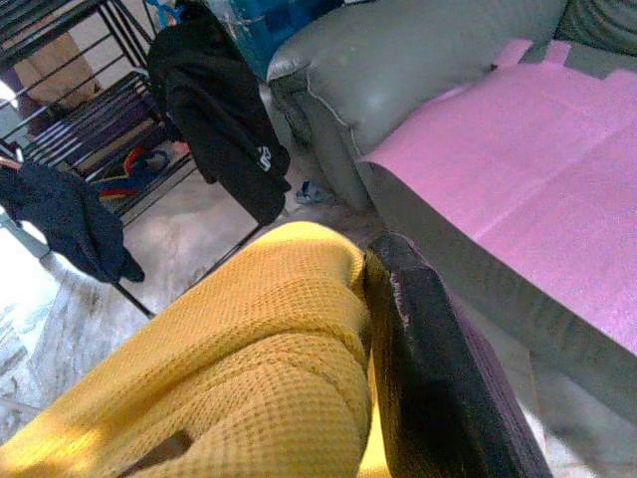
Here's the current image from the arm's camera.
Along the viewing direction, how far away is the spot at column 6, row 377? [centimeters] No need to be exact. 144 cm
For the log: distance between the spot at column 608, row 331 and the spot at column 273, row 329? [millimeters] 522 mm
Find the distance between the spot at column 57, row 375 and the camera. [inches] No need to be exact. 53 in
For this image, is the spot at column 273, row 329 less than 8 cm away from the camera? yes
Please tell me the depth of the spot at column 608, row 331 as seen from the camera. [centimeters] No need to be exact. 45 cm
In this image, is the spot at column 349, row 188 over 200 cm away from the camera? no
